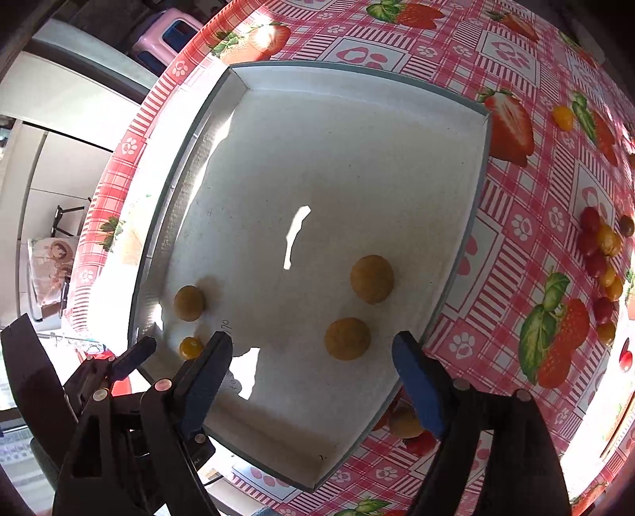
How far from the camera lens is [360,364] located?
0.495 feet

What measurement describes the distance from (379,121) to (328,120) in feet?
0.12

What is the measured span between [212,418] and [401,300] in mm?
178

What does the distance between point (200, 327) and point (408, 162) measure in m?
0.20

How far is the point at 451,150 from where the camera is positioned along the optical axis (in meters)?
0.13

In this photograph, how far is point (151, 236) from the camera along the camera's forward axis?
17.5 cm

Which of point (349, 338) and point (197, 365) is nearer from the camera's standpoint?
point (197, 365)

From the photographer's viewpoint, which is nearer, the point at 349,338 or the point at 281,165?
the point at 349,338

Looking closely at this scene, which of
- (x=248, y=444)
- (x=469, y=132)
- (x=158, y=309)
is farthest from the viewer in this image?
(x=158, y=309)

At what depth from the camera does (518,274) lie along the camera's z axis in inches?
4.86

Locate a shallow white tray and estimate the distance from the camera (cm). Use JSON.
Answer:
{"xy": [317, 139], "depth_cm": 16.1}

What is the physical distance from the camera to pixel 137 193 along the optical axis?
200 millimetres

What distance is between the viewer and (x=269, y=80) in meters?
0.16

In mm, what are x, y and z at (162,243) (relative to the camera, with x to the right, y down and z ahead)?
(-134, -25, 190)

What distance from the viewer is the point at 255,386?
0.17 meters

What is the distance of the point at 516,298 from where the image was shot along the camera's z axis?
0.407 ft

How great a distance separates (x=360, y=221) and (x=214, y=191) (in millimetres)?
121

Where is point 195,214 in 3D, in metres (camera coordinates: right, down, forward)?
(-0.099, -0.048, 0.189)
